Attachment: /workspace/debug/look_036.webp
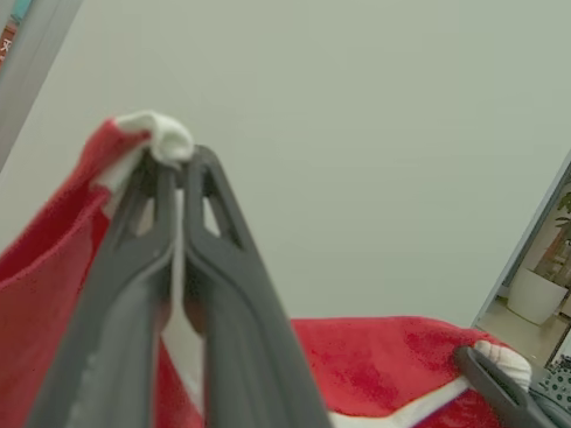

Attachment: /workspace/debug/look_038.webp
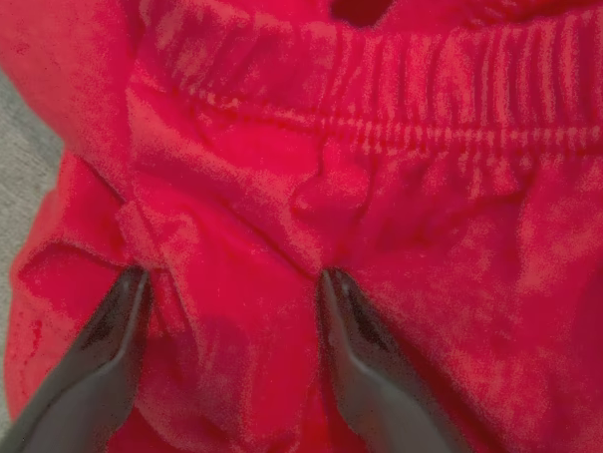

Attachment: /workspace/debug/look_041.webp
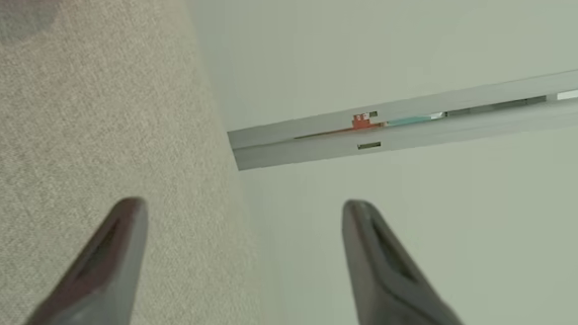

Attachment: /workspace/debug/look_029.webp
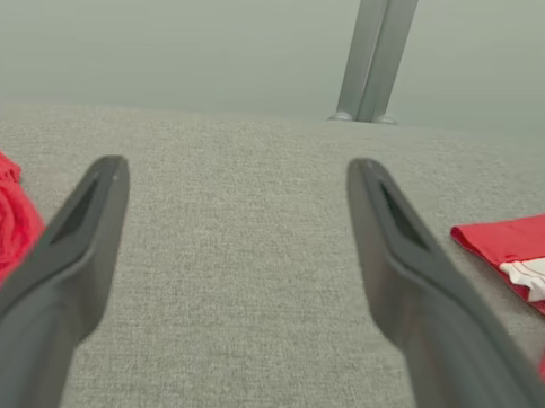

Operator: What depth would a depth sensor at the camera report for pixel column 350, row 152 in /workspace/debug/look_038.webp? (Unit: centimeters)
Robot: It's about 10.9 cm away.
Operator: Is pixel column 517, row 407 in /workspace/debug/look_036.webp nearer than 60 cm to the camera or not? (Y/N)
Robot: Y.
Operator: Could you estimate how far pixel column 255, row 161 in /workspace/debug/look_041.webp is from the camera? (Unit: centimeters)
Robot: The depth is 81.8 cm.
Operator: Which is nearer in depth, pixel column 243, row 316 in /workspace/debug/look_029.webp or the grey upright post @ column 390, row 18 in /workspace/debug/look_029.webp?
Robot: The nearer one is pixel column 243, row 316 in /workspace/debug/look_029.webp.
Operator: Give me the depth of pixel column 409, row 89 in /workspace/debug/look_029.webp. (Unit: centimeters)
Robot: About 80.1 cm.
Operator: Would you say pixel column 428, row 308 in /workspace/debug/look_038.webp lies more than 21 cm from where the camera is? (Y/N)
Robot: N.
